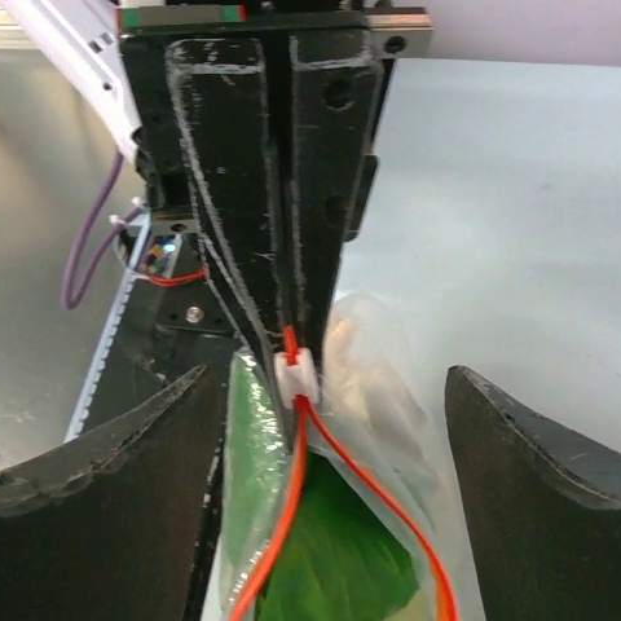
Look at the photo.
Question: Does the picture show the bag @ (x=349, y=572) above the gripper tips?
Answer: no

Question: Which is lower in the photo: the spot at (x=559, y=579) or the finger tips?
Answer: the spot at (x=559, y=579)

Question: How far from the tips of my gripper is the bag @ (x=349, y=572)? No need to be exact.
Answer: about 0.07 meters

